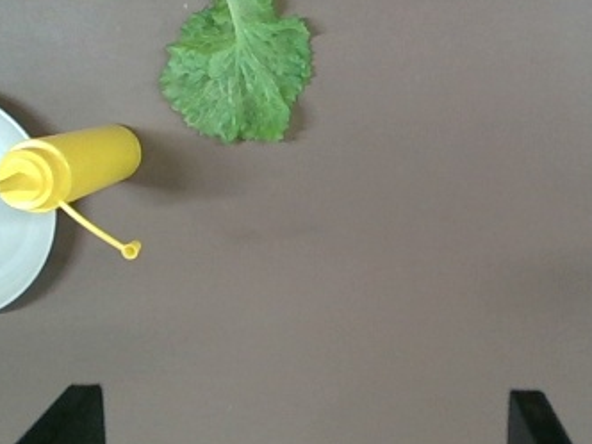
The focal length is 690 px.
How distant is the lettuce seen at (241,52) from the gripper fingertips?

40.9 centimeters

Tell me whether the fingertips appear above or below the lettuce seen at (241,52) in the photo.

below

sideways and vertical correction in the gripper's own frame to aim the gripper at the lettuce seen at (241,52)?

left by 7.6 centimeters, then up by 9.5 centimeters

